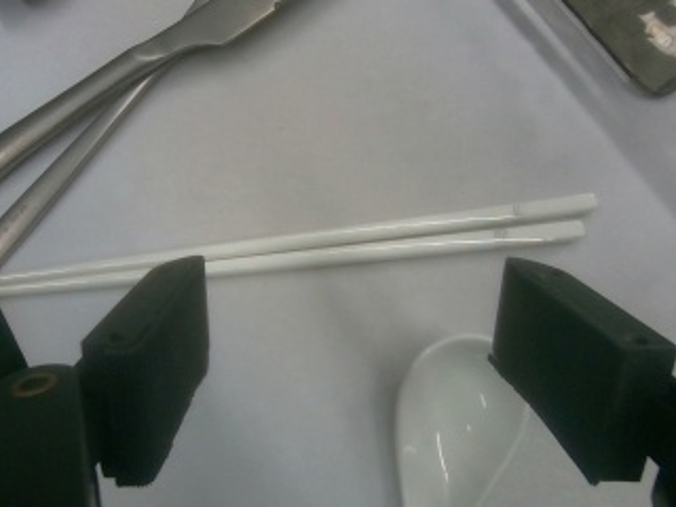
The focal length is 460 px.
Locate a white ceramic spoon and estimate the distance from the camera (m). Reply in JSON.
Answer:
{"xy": [453, 417], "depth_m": 0.170}

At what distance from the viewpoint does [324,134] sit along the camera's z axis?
0.190 metres

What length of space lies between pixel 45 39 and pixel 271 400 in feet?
0.600

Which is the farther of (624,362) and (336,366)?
(336,366)

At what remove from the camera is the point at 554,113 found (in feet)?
0.647

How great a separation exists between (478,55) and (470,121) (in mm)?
31

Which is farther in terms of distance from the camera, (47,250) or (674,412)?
(47,250)

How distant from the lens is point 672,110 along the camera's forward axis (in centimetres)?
20.0

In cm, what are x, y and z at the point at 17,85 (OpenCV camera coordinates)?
(-13.7, -7.2, 18.7)

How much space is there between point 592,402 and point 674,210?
0.155 meters

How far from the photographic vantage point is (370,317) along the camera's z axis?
0.577ft

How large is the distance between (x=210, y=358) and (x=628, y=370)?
0.136 meters

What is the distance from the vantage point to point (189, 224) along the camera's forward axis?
179 mm

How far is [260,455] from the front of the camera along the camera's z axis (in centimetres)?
16.3

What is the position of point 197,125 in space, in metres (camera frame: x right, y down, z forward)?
(-0.059, -0.053, 0.188)

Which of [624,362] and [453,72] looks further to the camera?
[453,72]

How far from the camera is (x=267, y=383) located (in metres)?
0.169

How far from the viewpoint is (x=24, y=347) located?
16.5cm
